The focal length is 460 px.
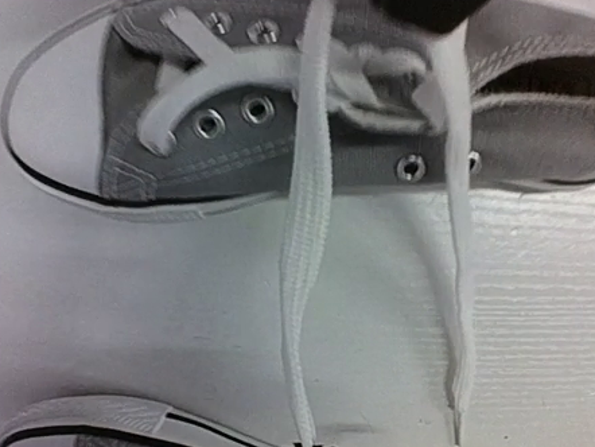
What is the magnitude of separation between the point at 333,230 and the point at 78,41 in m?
0.121

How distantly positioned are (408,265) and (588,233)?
8.0 cm

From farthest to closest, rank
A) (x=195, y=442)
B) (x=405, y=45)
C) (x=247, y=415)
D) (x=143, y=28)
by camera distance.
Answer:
(x=247, y=415) > (x=195, y=442) > (x=143, y=28) > (x=405, y=45)

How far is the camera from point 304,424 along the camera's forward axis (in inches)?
7.00

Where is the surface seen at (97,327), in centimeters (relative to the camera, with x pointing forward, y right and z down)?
(19.2, -9.1, 4.7)

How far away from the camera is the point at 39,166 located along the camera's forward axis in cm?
14.9

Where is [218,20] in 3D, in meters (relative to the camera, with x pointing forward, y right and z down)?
(0.135, -0.025, -0.064)

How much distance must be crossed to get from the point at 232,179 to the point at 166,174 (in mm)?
22

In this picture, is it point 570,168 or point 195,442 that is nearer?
point 570,168

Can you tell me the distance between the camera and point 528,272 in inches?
6.65

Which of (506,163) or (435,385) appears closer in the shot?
(506,163)

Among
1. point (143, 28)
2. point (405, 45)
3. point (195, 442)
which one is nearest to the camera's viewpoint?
point (405, 45)

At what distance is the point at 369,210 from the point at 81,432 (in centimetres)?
14.6

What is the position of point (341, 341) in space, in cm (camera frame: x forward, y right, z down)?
(17.9, 1.7, 4.7)

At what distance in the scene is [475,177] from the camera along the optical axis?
0.447ft

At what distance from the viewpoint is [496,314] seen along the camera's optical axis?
17.1cm

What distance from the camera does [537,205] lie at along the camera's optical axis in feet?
0.550

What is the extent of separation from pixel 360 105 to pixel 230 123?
0.044 metres

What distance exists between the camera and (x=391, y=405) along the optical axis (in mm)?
177

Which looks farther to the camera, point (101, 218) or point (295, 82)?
point (101, 218)

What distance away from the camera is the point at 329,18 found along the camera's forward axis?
12.2cm

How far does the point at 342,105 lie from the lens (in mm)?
117
